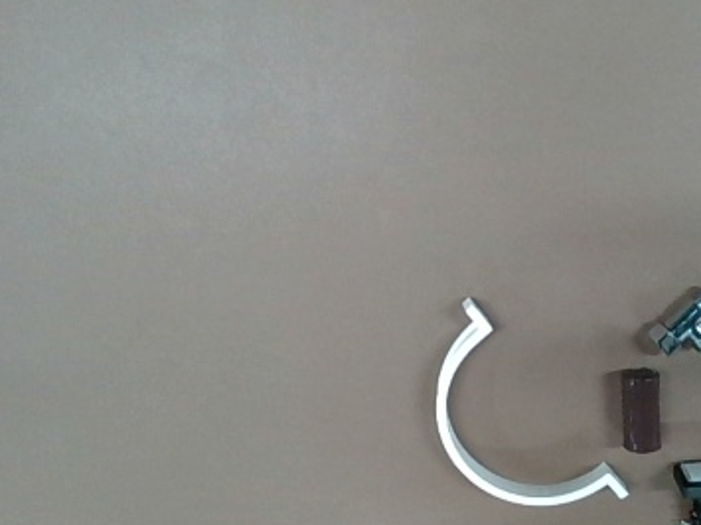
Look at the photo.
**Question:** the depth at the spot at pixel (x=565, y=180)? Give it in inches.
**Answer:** 22.2 in from the camera.

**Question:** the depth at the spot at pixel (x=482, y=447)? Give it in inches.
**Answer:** 23.7 in from the camera.

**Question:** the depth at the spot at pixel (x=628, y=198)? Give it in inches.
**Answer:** 22.0 in from the camera.

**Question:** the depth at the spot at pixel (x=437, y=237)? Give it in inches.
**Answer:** 23.0 in from the camera.

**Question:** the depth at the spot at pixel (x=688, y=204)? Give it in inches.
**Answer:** 21.7 in from the camera.

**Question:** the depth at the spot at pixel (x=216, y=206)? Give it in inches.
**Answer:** 23.8 in from the camera.

